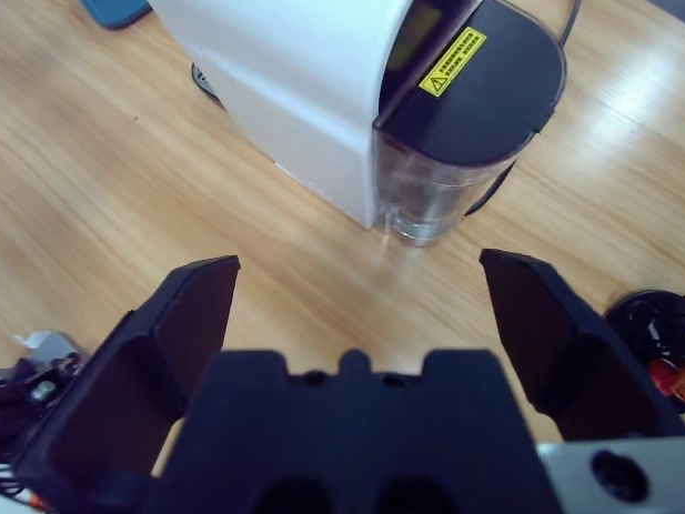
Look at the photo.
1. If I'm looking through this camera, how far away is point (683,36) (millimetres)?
Depth: 356 millimeters.
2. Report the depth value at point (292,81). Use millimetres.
Roughly 191 millimeters.
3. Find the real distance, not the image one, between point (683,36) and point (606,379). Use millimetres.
Around 528 millimeters, point to point.
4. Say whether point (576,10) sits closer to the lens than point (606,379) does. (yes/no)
No.
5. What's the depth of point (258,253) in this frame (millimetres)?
The camera is 343 millimeters from point (258,253).
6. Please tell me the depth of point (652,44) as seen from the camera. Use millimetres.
It's roughly 357 millimeters from the lens.
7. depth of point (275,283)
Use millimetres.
334 millimeters, roughly.
